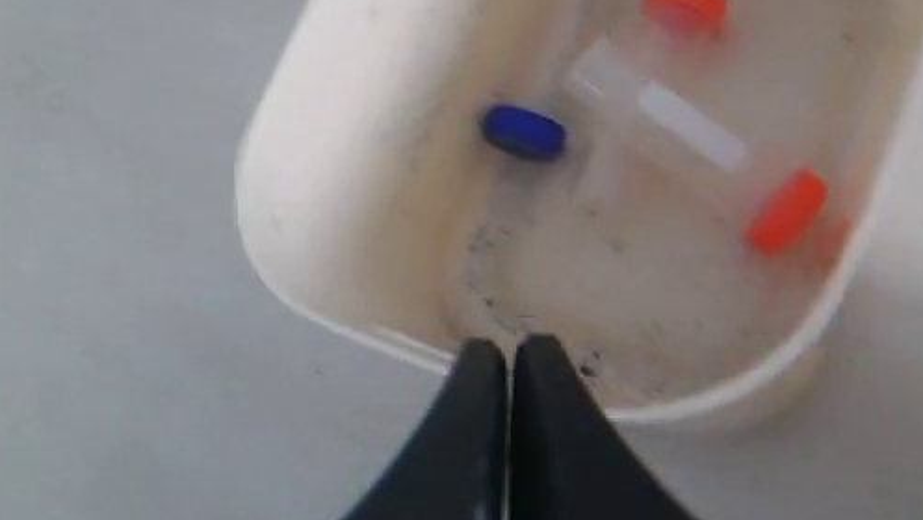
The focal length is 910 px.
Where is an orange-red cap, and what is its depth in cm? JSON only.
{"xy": [790, 208], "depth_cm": 33.9}
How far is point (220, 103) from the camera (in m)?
0.465
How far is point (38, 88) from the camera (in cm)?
51.3
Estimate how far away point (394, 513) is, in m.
0.076
